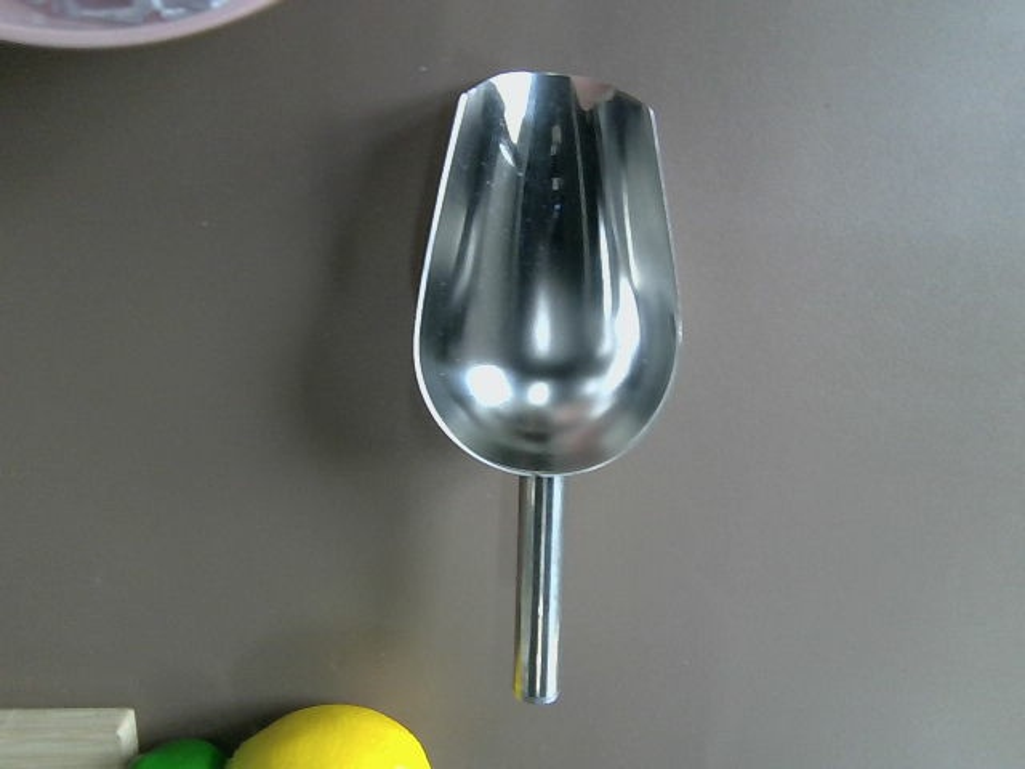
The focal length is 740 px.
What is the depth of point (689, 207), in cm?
30.5
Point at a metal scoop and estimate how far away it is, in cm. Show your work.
Position in the image: (550, 316)
Edges: (417, 368), (658, 405)
Size in pixels = sqrt((658 - 417)^2 + (405 - 368)^2) = 244 px
Real size ≈ 9.2 cm
Depth = focal length * real size / size in pixels = 740 * 9.2 / 244 = 27.9 cm
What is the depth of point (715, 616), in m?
0.363
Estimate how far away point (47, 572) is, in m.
0.309
